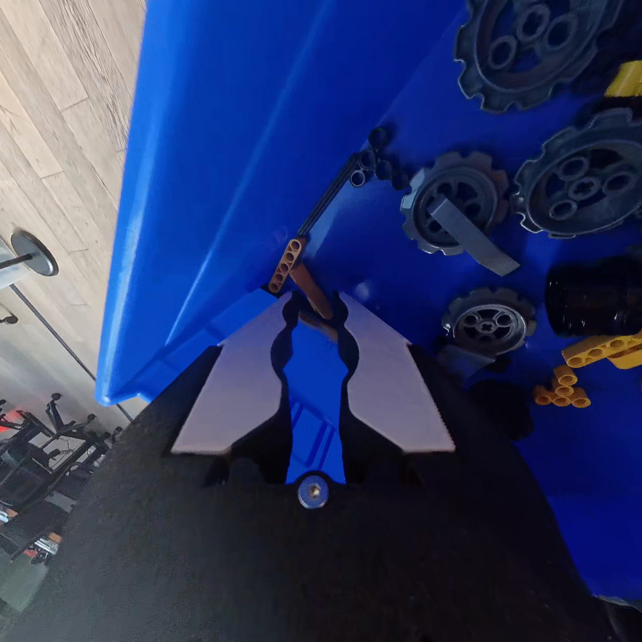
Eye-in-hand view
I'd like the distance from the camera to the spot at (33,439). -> 3.491 m.
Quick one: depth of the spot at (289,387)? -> 0.153 m.
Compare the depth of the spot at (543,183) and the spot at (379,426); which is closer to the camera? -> The spot at (379,426).
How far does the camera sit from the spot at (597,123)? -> 0.079 m.
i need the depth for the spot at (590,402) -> 0.139 m.
